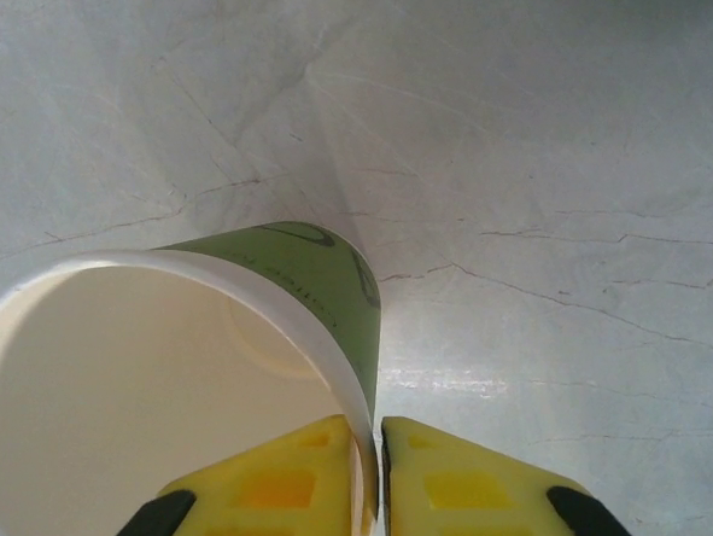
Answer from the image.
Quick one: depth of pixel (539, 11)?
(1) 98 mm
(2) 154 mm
2

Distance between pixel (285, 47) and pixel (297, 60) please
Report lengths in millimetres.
6 mm

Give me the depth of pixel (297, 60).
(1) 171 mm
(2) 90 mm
1

